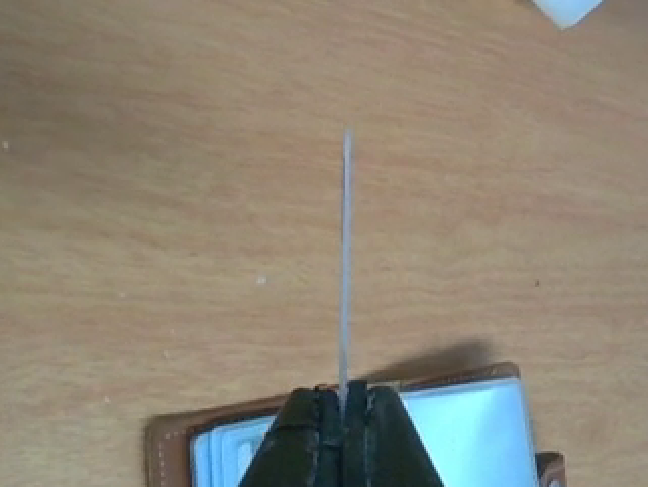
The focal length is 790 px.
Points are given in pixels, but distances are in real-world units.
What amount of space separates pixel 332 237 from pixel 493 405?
0.297ft

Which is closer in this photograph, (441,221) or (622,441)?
(441,221)

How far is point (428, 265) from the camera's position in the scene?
336 mm

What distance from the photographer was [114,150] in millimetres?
265

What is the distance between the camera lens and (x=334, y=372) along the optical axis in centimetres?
30.6

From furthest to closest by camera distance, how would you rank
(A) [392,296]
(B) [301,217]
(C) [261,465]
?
(A) [392,296]
(B) [301,217]
(C) [261,465]

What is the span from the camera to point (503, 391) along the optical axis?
315 mm

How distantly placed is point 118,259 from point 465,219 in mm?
157

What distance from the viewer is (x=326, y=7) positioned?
31.7 centimetres

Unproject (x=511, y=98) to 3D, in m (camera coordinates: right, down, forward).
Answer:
(0.090, -0.070, 0.373)

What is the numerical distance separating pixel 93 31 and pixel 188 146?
5.1cm

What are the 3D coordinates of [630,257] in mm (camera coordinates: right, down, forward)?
(160, 7, 411)

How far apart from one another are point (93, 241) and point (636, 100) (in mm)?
310

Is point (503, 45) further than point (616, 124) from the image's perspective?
No

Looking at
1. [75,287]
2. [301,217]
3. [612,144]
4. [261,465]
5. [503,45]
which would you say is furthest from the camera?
[612,144]

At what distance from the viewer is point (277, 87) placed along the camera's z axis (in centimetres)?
30.1

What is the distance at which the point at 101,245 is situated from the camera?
260mm

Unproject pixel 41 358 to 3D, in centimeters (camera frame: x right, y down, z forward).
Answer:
(-8.6, 3.5, 24.8)

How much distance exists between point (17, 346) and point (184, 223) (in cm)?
6.7

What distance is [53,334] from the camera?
9.86 inches

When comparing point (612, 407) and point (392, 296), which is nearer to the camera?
point (392, 296)

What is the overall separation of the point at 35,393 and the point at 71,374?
1.2 centimetres

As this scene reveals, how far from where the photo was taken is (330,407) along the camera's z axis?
0.091 metres
